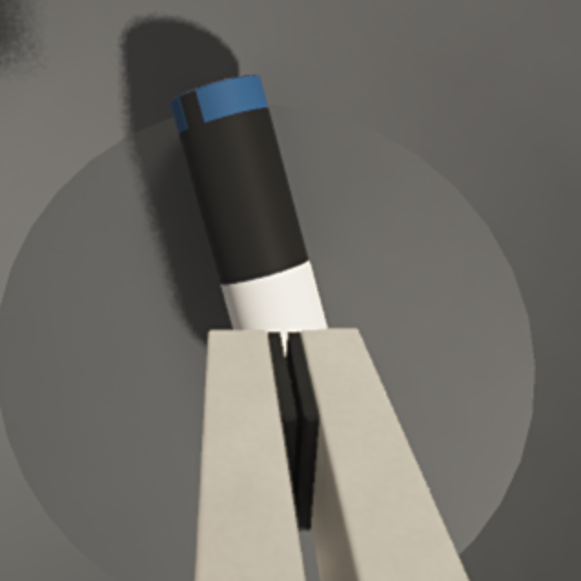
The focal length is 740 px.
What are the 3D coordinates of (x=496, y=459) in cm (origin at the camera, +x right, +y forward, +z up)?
(4.4, 16.4, -3.6)

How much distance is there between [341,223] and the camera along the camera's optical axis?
15.7 centimetres

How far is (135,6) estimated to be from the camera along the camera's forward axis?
0.471 feet

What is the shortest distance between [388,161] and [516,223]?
0.028 metres

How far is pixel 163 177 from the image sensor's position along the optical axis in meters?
0.158

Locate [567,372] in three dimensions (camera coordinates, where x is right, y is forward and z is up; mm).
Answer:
(56, 158, -17)

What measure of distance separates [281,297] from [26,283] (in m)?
0.062

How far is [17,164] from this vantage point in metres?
0.155

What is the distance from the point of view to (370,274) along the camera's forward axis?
15.9 cm

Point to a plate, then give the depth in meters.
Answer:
(82, 290), 0.163 meters

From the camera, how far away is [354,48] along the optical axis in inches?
5.78

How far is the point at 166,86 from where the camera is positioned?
0.152 m

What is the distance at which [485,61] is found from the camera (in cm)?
14.3

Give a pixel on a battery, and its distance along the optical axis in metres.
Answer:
(248, 206), 0.138 metres
